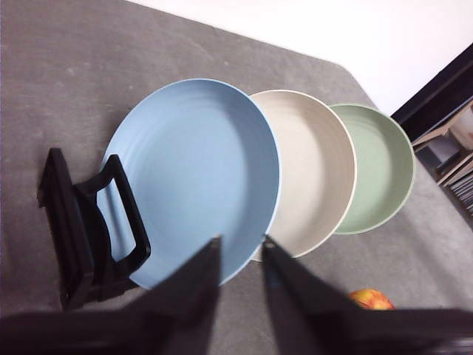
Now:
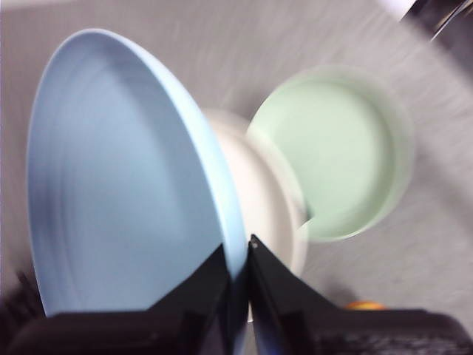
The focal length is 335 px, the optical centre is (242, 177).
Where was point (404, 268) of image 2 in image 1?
[391, 289]
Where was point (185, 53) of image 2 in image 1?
[234, 73]
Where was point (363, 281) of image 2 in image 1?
[359, 288]
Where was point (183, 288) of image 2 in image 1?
on the gripper
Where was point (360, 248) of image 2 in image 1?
[357, 262]
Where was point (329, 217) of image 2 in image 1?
[347, 214]
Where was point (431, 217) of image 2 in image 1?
[411, 258]
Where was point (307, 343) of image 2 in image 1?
on the gripper
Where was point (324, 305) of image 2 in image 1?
on the gripper
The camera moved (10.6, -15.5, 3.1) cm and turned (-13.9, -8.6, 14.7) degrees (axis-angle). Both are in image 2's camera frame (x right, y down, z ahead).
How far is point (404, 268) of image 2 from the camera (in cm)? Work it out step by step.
Same point in image 1: (391, 289)
Lens distortion: small
Corrected for the turn = (391, 289) rotated by (13.9, 8.6, -14.7) degrees = (464, 161)
Disparity in y = 161 − 268 = -107 px
Pixels from centre = 161 − 177 = -16 px
Depth = (focal length × move down − pixels from centre × move ahead) ÷ disparity = (335 × (-15.5) − (-16) × 3.1) ÷ (-107) = (-5192.5 − (-49.6)) ÷ (-107) = -5142.9 ÷ (-107) = 48.1 cm
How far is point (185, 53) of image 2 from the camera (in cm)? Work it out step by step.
Same point in image 1: (234, 73)
Lens distortion: small
Corrected for the turn = (234, 73) rotated by (13.9, 8.6, -14.7) degrees = (246, -25)
Disparity in y = -25 − 53 = -78 px
Pixels from centre = -25 − 177 = -202 px
Depth = (focal length × move down − pixels from centre × move ahead) ÷ disparity = (335 × (-15.5) − (-202) × 3.1) ÷ (-78) = (-5192.5 − (-626.2)) ÷ (-78) = -4566.3 ÷ (-78) = 58.5 cm
